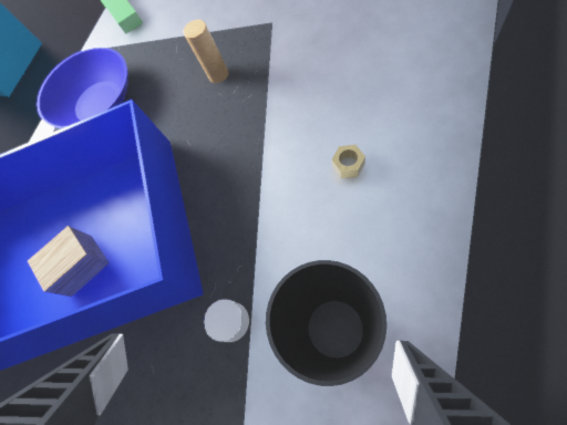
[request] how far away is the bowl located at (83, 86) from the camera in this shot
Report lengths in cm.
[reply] Roughly 53.4 centimetres.
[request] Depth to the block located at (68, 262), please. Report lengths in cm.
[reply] Roughly 38.3 centimetres.
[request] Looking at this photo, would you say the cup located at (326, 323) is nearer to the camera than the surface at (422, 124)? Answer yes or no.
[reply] Yes.
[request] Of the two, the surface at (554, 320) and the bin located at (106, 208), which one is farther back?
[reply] The bin located at (106, 208).
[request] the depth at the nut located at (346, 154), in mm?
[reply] Roughly 402 millimetres.
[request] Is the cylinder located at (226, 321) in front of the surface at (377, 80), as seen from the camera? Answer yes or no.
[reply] Yes.
